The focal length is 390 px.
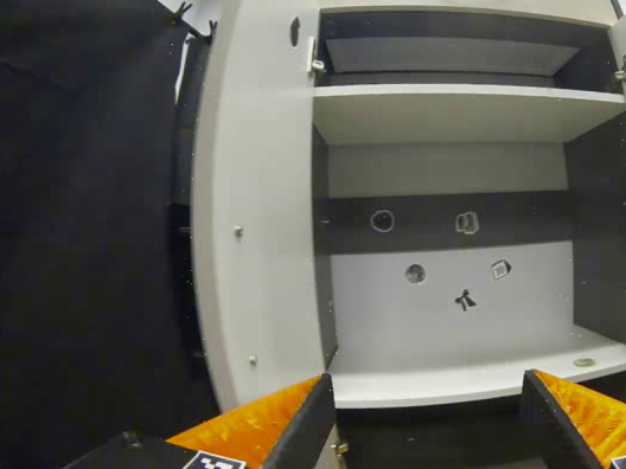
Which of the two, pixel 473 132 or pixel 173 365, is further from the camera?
pixel 173 365

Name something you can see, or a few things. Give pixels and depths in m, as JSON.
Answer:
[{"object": "tall white cabinet", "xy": [454, 172], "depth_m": 0.677}]

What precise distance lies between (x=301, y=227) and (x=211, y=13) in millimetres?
1793

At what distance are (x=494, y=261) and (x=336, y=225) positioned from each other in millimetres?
313

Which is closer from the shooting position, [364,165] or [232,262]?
[232,262]

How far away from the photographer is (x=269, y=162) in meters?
0.312

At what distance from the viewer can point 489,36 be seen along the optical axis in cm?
48.7

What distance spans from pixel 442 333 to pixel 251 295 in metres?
0.542

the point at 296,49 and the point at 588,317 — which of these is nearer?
the point at 296,49

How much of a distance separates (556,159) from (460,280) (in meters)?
0.345

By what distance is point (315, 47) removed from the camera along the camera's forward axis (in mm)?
454

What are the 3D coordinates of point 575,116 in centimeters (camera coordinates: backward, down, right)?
(-47.0, -21.4, 39.8)

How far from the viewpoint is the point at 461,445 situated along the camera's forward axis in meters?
0.563

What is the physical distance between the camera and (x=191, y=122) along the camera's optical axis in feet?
3.639

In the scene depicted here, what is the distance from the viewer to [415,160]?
688 mm

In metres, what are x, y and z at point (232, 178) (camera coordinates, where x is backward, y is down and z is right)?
(-0.238, -0.039, -0.052)

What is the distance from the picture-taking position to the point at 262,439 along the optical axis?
0.106 metres

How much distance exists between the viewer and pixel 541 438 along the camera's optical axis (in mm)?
100
